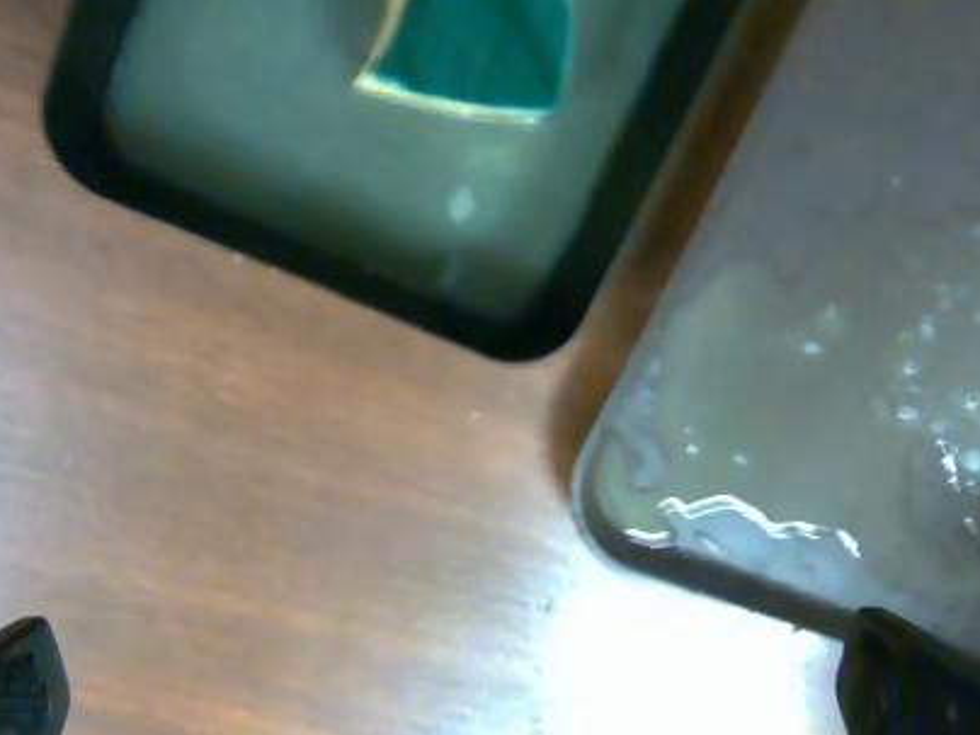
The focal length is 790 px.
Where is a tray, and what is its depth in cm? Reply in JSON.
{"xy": [459, 219], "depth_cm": 29.8}
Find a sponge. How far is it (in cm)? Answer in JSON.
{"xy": [474, 44], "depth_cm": 25.1}
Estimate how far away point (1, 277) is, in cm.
28.8
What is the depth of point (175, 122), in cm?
27.4
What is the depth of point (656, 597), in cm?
36.1
